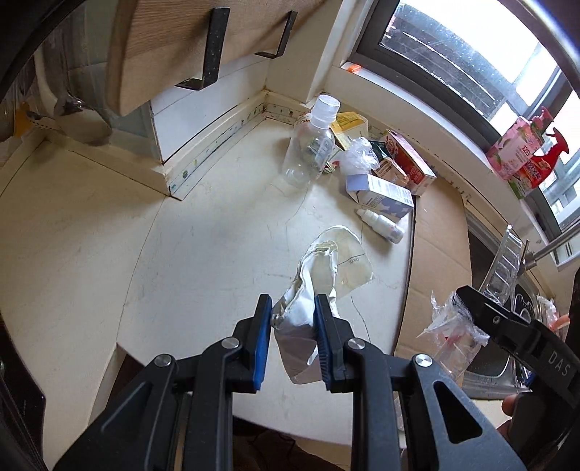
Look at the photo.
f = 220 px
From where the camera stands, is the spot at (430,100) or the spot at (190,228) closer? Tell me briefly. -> That would be the spot at (190,228).
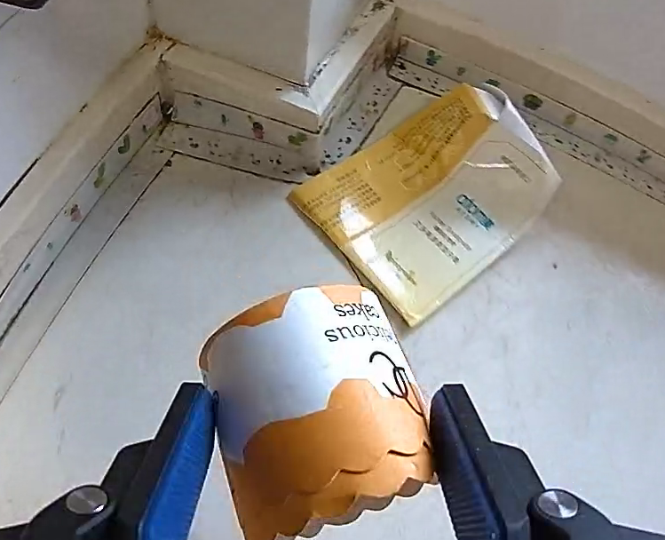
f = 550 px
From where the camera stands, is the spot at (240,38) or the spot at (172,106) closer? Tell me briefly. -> That would be the spot at (240,38).
